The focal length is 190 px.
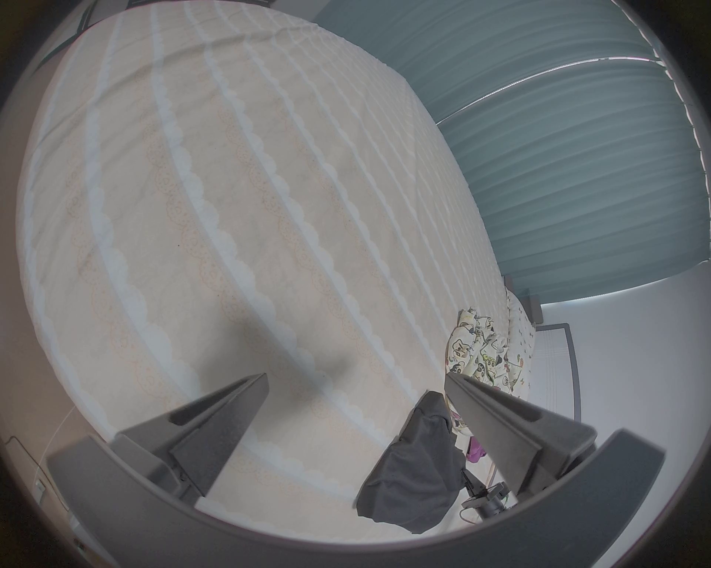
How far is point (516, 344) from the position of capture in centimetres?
79.2

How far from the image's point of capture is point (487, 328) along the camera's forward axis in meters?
0.462

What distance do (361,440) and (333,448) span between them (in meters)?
0.037

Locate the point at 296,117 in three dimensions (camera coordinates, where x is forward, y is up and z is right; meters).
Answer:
(0.191, 0.213, -0.072)

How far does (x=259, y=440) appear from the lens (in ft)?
0.364

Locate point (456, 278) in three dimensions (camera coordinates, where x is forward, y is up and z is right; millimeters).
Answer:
(433, 14, 251)

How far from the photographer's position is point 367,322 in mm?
210

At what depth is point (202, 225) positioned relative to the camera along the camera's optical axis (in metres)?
0.116

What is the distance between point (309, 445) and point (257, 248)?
17.4 centimetres

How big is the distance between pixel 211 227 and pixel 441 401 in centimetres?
35.5

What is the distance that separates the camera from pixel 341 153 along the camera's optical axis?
23.3 centimetres

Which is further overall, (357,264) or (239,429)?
(357,264)

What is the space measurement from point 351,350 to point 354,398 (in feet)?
0.167

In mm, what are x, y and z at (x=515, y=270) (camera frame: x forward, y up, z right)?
(1302, 115, 1342)

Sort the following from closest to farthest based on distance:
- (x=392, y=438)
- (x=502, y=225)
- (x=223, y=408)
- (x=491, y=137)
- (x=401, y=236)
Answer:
(x=223, y=408) → (x=392, y=438) → (x=401, y=236) → (x=491, y=137) → (x=502, y=225)

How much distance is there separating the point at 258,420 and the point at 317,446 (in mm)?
64

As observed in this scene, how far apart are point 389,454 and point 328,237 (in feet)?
0.883

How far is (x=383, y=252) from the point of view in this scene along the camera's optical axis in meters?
0.253

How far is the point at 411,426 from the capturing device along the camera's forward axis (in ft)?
0.717

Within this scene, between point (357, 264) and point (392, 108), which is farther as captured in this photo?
point (392, 108)

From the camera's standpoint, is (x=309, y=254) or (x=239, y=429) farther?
(x=309, y=254)

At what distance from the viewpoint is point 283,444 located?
122mm

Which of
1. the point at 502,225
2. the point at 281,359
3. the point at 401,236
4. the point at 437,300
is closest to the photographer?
the point at 281,359
